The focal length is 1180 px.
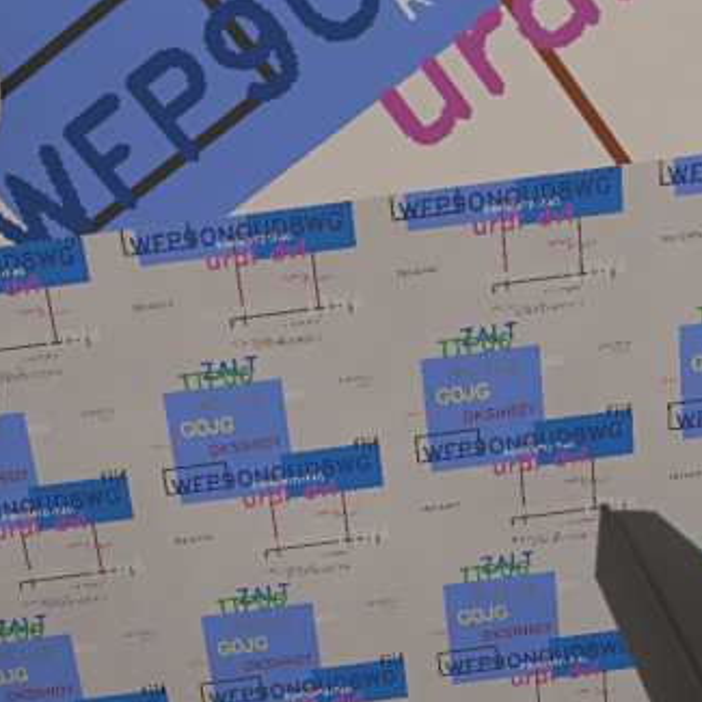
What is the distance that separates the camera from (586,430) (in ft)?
0.907

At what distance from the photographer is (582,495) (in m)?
0.283

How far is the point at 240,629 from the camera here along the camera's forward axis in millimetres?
288

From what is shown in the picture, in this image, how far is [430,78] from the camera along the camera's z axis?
0.799ft

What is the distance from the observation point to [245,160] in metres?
0.247

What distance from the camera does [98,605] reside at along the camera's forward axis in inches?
11.13

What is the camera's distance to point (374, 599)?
288 mm

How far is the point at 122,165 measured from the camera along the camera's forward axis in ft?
0.803

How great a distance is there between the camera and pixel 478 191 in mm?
253
